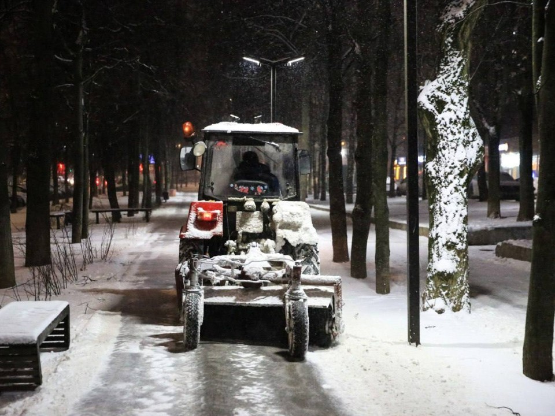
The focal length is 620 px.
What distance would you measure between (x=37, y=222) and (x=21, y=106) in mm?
14953

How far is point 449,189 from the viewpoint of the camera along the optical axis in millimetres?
9172

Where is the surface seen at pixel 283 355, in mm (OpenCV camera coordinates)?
(69, 1678, 7098)

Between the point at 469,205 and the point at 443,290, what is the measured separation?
2393cm

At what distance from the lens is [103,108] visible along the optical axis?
29297 millimetres

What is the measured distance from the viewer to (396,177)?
7231 centimetres

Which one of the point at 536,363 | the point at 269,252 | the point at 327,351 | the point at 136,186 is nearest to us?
the point at 536,363

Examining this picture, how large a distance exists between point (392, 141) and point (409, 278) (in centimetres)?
3711

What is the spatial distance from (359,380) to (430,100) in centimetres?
483

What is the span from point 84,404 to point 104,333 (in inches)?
107

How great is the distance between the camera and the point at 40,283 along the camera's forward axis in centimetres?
1151

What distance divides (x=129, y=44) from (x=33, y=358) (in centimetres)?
2010

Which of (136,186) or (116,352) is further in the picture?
(136,186)

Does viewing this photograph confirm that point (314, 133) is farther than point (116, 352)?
Yes

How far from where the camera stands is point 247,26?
1936cm

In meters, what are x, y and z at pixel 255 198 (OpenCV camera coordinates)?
(-0.33, -0.15, 9.52)

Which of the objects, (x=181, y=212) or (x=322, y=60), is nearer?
(x=322, y=60)

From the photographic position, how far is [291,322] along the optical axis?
6.79 m

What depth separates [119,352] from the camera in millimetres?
7148

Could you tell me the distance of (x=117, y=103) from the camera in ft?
95.3

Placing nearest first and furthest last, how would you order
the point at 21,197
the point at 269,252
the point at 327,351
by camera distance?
1. the point at 327,351
2. the point at 269,252
3. the point at 21,197

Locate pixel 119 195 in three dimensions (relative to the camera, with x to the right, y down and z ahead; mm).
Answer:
(-18166, -1428, 71500)

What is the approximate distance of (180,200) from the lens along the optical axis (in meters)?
55.2
